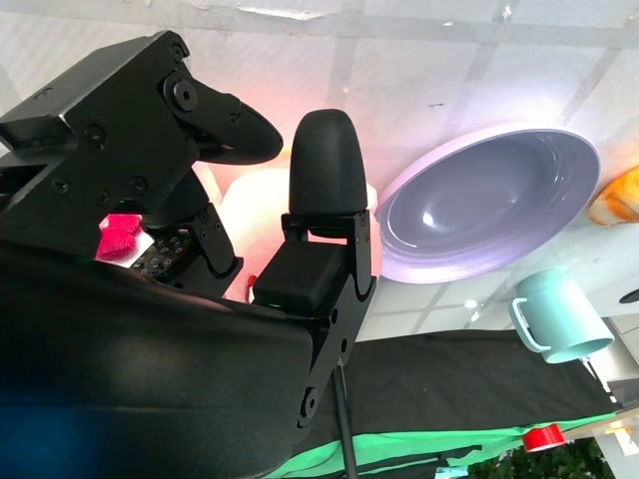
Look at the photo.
Less than 700 millimeters between the lens and the spot at pixel (564, 234)? Answer yes or no. Answer: yes
I'd like the distance from the camera to the plate at (479, 210). I need it in millimetres. Answer: 360 millimeters or so.
How much further from the lens than the spot at pixel (549, 190) is the spot at pixel (489, 288), in millimetres? Answer: Estimated 182 millimeters.
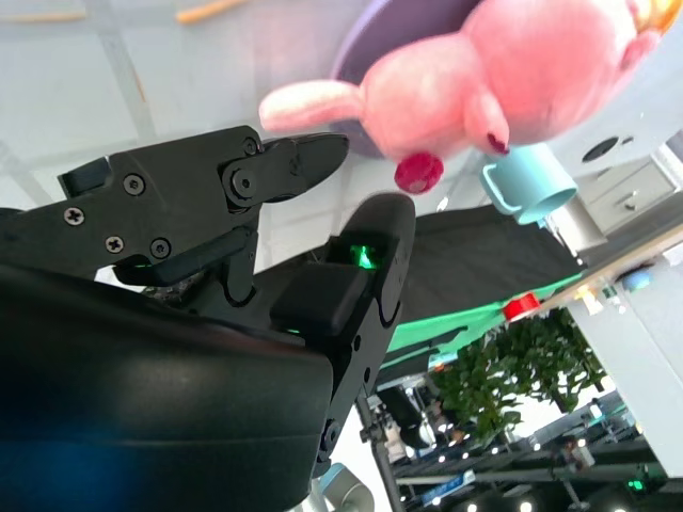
Less than 200 millimeters between the lens and the doll at (502, 85)? Answer yes or no. Answer: no
I'd like the distance from the camera to the spot at pixel (470, 190). I need it in millimetres. Answer: 629 millimeters or so.
How much further from the lens than the spot at pixel (89, 136) is the spot at pixel (558, 257), in millimetres? Answer: Estimated 911 millimeters.
